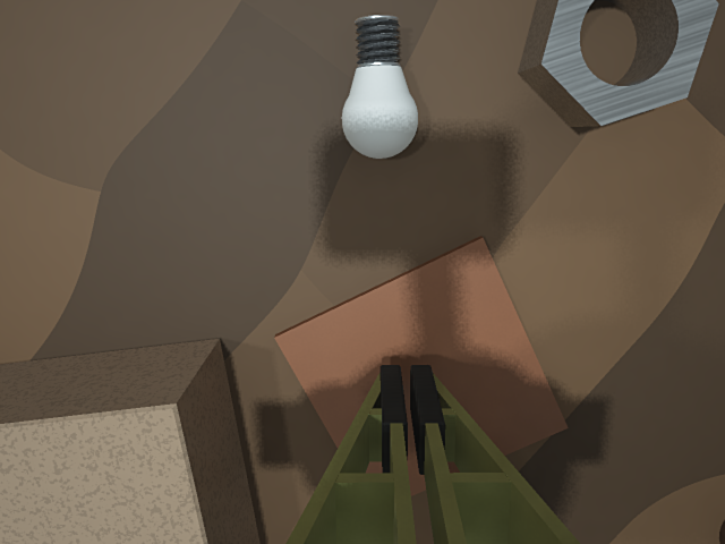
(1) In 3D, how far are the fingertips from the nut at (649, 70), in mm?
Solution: 109
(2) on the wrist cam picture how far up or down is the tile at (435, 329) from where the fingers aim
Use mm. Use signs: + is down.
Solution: -15
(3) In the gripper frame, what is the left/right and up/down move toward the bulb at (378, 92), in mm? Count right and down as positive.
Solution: [-9, -84]
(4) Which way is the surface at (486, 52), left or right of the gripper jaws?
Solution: right
